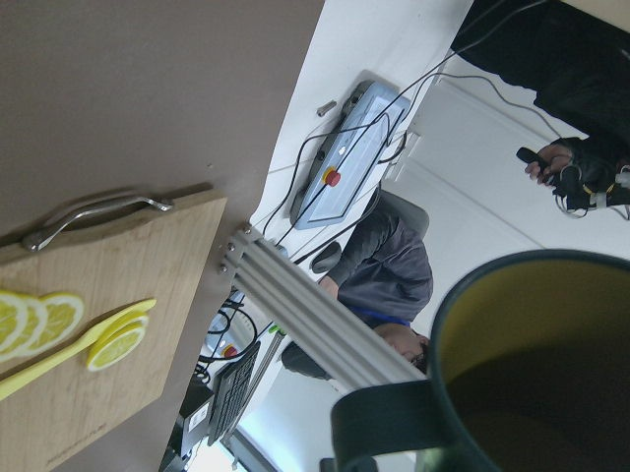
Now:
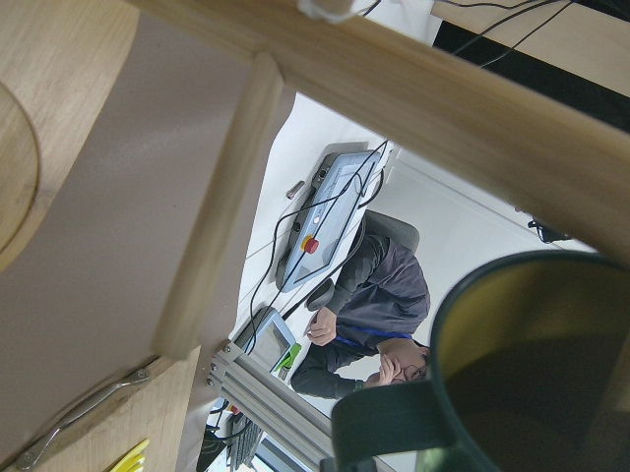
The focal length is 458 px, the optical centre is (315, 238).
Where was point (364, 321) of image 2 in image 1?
[364, 300]
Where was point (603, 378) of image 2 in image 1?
out of view
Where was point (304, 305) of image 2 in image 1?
[310, 262]
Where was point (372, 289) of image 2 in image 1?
[376, 267]
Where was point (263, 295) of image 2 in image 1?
[274, 230]
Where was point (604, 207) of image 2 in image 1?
out of view
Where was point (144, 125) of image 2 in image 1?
out of view
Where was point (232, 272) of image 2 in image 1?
[270, 128]
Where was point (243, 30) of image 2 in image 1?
out of view
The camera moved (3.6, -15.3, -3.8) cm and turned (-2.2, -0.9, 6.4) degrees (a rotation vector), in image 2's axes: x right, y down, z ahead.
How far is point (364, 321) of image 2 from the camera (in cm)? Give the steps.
Same point in image 1: (364, 300)
Lens distortion: small
Without the rotation = (364, 300) rotated by (2.2, 0.9, -6.4) degrees = (377, 276)
Parallax in y = 276 - 321 = -45 px
Pixels from centre = 276 - 238 = 38 px
Depth = (focal length · move down - pixels from centre · move ahead) / parallax = (458 · (-15.3) - 38 · (-3.8)) / (-45) = (-7007.4 - (-144.4)) / (-45) = -6863 / (-45) = 152.5 cm
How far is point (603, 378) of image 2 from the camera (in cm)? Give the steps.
Same point in image 1: out of view, so can't triangulate
Estimated depth ≈ 14.5 cm
